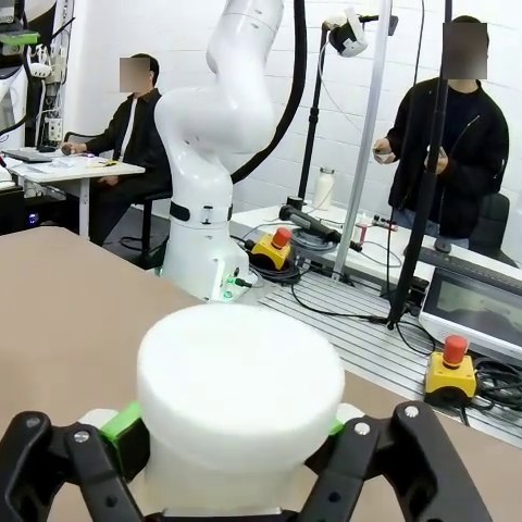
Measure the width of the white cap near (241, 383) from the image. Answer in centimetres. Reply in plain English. From the image, the width of the white cap near (241, 383) is estimated at 5.2 centimetres.
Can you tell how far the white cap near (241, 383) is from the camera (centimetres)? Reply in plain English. The white cap near (241, 383) appears at a camera distance of 9.4 centimetres.
